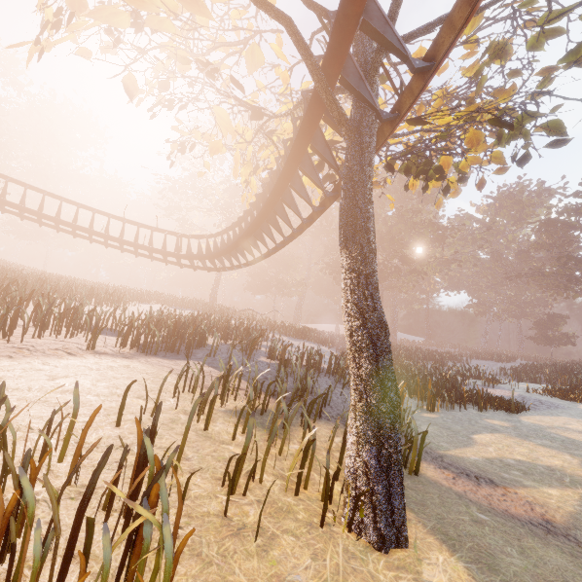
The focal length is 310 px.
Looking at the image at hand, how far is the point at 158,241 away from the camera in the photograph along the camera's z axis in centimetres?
6824

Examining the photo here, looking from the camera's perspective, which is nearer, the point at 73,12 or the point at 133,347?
the point at 73,12

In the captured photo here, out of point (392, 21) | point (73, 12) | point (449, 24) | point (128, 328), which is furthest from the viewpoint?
point (128, 328)

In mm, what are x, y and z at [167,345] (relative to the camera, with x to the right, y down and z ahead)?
(-4643, 2067, 11703)

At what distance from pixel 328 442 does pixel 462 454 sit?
156 inches

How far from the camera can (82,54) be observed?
25.3 feet

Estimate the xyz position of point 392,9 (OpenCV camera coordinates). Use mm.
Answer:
(1527, -4235, 4645)

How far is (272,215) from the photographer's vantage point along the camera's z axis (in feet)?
37.0

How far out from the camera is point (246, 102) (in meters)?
8.37

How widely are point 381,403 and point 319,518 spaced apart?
175 cm

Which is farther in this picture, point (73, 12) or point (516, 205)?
point (516, 205)

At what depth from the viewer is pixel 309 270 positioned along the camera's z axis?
55.3 metres

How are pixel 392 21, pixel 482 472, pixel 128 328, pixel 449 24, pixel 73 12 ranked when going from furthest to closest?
1. pixel 128 328
2. pixel 482 472
3. pixel 73 12
4. pixel 392 21
5. pixel 449 24

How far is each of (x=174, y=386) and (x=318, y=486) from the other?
397 cm

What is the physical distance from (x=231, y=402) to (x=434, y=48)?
7.80m

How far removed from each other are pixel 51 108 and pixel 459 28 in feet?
212

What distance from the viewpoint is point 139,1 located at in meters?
4.78

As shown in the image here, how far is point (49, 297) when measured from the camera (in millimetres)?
11011

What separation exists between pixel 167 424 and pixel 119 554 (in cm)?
288

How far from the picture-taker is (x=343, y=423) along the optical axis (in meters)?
8.23

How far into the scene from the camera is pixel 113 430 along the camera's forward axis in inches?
203

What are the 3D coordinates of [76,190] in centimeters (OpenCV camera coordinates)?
(-5041, -2368, 7218)

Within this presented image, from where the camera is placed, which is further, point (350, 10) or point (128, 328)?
point (128, 328)
